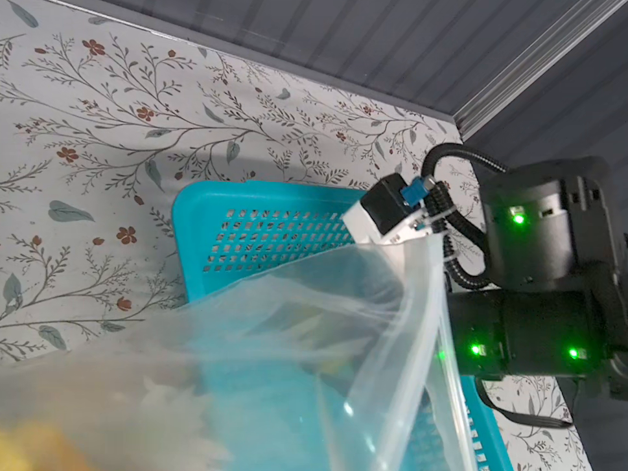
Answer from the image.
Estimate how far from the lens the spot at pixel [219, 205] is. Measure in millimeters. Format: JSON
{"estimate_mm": 347}

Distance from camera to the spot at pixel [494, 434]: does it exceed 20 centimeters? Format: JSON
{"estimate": true}

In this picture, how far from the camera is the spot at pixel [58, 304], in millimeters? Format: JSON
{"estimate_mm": 347}

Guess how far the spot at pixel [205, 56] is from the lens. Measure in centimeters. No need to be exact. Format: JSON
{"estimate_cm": 55}

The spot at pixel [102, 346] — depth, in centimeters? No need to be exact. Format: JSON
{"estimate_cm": 32}

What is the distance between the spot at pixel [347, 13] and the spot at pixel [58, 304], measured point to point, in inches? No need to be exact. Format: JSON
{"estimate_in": 19}

